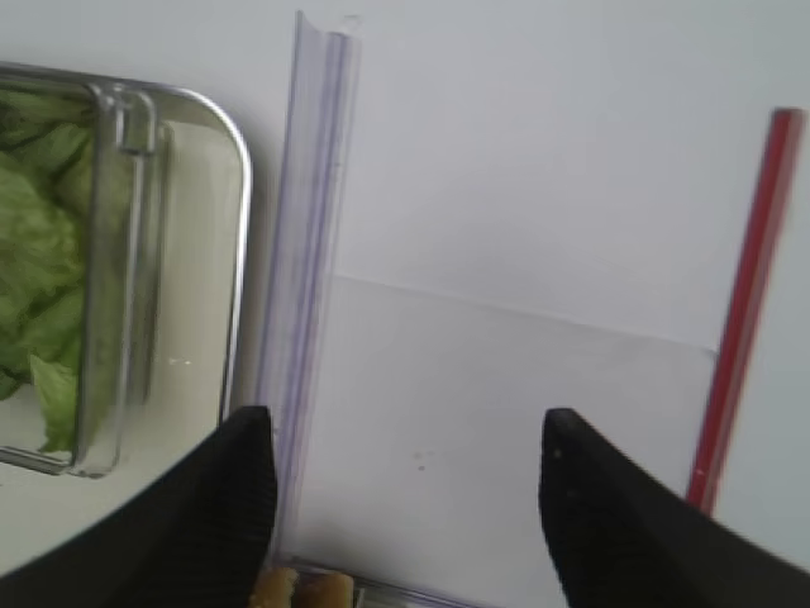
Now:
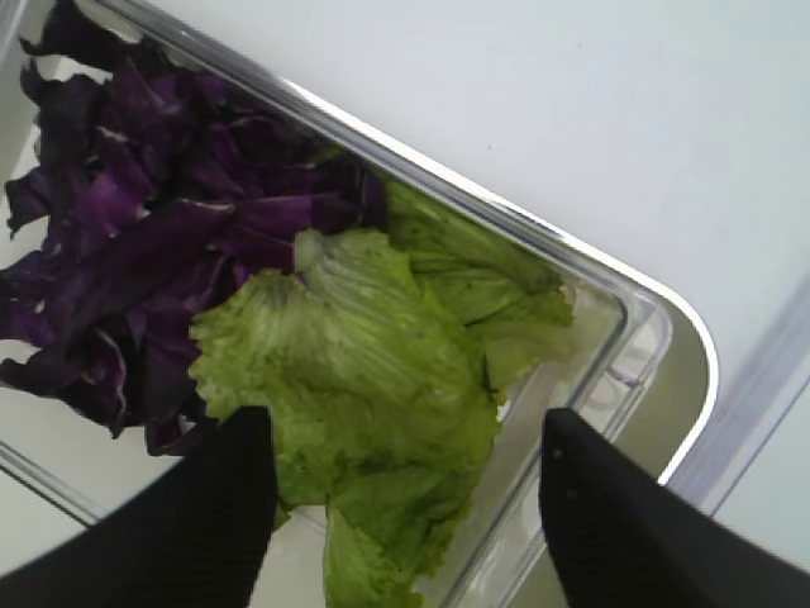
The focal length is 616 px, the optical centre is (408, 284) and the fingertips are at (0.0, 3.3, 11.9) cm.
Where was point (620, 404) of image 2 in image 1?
[139, 181]
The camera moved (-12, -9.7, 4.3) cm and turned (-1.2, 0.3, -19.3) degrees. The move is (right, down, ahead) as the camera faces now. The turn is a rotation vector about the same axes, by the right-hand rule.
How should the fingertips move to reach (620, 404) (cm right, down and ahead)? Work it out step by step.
Match in image 1: (139, 181)
Lens distortion: small
Without the rotation = (139, 181) rotated by (1.2, -0.3, 19.3) degrees = (186, 83)
Shift in x = 186 - 620 = -434 px
Pixels from centre = 186 - 408 = -222 px
Depth = (focal length * move right - pixels from centre * move ahead) / shift = (616 * (-12) - (-222) * 4.3) / (-434) = (-7392 - (-954.6)) / (-434) = -6437.4 / (-434) = 14.8 cm
Right of the camera = (x - centre x) * depth / focal length = (620 - 408) * 14.8 / 616 = 5.1 cm
Down from the camera = (y - centre y) * depth / focal length = (404 - 284) * 14.8 / 616 = 2.9 cm
Offset = (right, down, depth) - fingertips = (5.1, 2.9, 14.8) - (0.0, 3.3, 11.9) = (5.1, -0.4, 2.9) cm
Is that point where the fingertips would close? no
